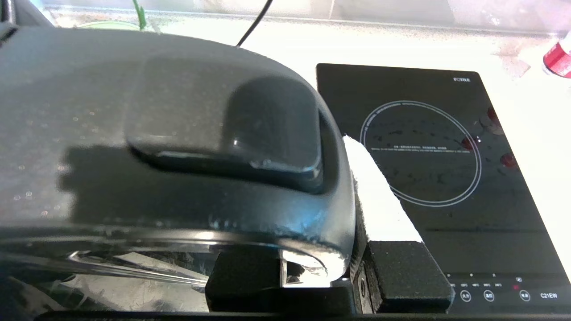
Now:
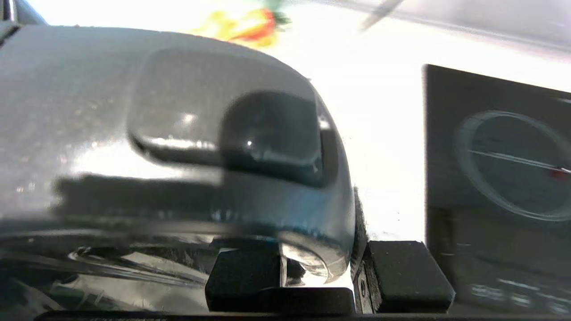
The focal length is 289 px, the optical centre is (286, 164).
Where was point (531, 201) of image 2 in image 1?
[435, 191]
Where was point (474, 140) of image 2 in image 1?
[376, 137]
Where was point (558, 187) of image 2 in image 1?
[458, 171]
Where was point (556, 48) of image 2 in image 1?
[441, 29]
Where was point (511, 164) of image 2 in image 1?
[414, 156]
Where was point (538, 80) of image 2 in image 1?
[431, 63]
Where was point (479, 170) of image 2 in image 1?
[383, 169]
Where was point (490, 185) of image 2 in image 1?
[396, 183]
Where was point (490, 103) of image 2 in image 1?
[389, 94]
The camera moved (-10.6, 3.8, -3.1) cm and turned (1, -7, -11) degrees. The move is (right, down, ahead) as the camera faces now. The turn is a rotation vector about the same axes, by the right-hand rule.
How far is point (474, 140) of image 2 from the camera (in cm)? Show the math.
In image 1: (376, 137)
Lens distortion: small
With the camera's turn undone = (376, 137) rotated by (-1, 7, 11) degrees = (419, 163)
Disparity in x = 419 − 474 = -55 px
Pixels from centre = 419 − 286 = 133 px
Depth = (focal length × move right − pixels from centre × move ahead) / disparity = (289 × (-10.6) − 133 × (-3.1)) / (-55) = (-3063.4 − (-412.3)) / (-55) = -2651.1 / (-55) = 48.2 cm
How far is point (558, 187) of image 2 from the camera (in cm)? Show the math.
In image 1: (458, 171)
Lens distortion: small
With the camera's turn undone = (458, 171) rotated by (-1, 7, 11) degrees = (504, 216)
Disparity in x = 504 − 558 = -54 px
Pixels from centre = 504 − 286 = 218 px
Depth = (focal length × move right − pixels from centre × move ahead) / disparity = (289 × (-10.6) − 218 × (-3.1)) / (-54) = (-3063.4 − (-675.8)) / (-54) = -2387.6 / (-54) = 44.2 cm
